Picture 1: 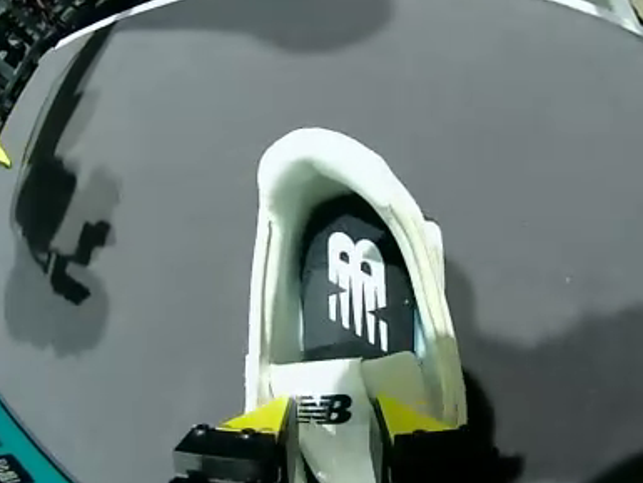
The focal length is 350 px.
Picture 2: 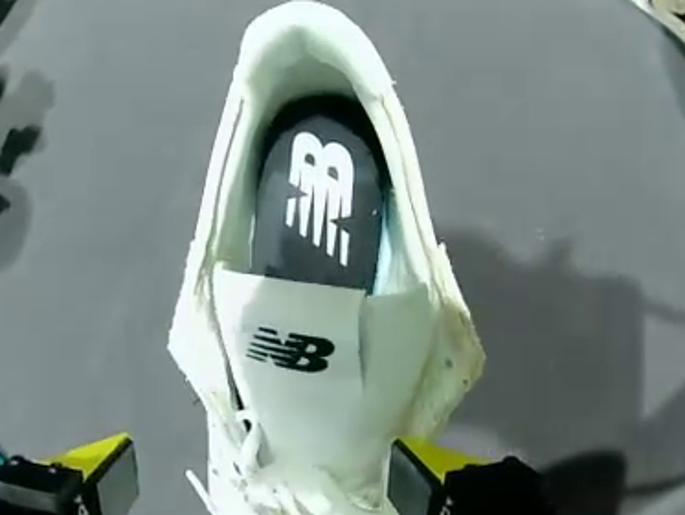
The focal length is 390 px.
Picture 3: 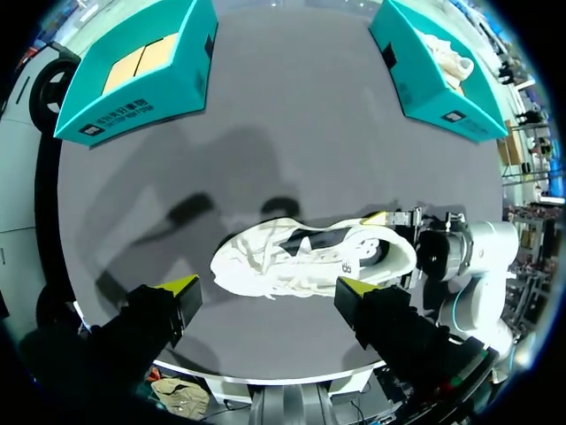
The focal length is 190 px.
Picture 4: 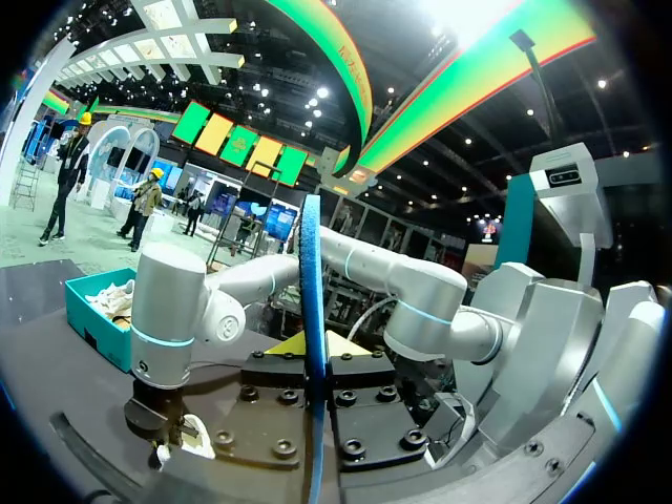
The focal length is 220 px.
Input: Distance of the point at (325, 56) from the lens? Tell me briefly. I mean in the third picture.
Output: It's roughly 27.6 cm from the lens.
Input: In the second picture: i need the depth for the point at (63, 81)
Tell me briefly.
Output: About 24.1 cm.
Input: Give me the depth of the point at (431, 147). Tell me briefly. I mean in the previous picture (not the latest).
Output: Close to 29.0 cm.
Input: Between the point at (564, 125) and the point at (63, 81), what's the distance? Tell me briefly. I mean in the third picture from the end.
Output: Around 38.5 cm, point to point.
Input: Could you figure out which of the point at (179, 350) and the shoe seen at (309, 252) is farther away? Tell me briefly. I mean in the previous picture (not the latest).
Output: Probably the point at (179, 350).
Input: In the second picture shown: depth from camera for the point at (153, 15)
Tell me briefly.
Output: The camera is 24.6 cm from the point at (153, 15).
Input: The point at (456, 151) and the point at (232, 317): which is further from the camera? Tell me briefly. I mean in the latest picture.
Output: Probably the point at (456, 151).
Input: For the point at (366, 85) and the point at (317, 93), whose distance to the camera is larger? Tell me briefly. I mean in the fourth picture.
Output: the point at (317, 93)
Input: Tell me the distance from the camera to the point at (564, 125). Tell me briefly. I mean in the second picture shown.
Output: It's 22.6 cm away.
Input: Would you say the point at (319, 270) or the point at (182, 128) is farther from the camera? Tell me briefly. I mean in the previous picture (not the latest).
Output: The point at (182, 128) is more distant.
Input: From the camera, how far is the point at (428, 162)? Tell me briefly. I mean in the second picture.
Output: Somewhere near 22.2 cm.
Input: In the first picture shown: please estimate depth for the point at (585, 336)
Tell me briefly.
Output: Maybe 17.2 cm.
